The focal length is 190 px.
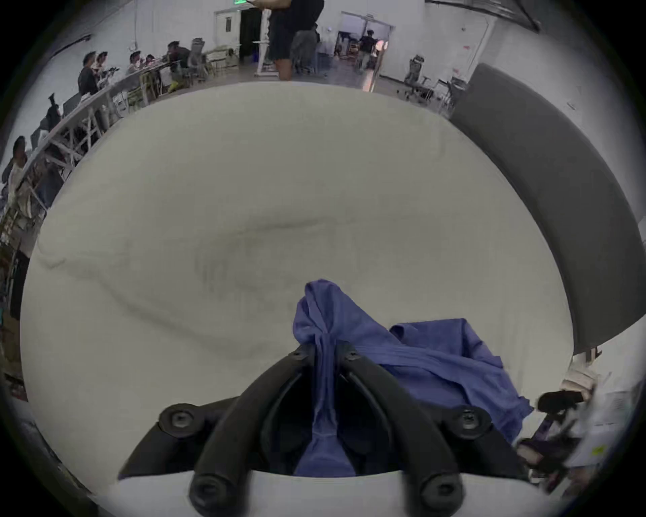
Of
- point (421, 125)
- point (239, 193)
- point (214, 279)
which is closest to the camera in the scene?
point (214, 279)

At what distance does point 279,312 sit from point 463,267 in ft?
0.949

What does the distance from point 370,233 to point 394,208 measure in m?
0.076

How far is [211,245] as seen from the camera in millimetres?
212

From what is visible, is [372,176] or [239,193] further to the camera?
[372,176]

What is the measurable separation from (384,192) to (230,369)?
1.094ft

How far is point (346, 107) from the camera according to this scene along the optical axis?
1.663 feet

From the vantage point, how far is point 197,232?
21.7cm

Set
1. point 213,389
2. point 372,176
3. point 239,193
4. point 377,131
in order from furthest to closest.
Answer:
point 377,131 > point 372,176 > point 239,193 > point 213,389

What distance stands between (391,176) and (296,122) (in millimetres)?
267

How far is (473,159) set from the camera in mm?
544

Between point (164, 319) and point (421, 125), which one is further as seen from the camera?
point (421, 125)

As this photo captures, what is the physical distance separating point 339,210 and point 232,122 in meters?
0.381

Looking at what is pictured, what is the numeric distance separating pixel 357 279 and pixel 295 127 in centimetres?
38.0

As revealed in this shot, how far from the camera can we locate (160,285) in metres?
0.176

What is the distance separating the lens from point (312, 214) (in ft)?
0.846

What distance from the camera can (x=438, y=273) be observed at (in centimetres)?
24.8

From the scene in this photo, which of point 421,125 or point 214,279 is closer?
point 214,279

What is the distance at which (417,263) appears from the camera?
0.817 ft

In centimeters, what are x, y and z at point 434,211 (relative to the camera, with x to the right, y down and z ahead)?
(20.6, -8.7, 31.0)

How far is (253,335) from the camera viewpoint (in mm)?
176

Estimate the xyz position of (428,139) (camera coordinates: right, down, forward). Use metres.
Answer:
(0.354, -0.404, 0.502)

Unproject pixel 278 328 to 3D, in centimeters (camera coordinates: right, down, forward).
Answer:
(-4.6, 7.1, 18.4)
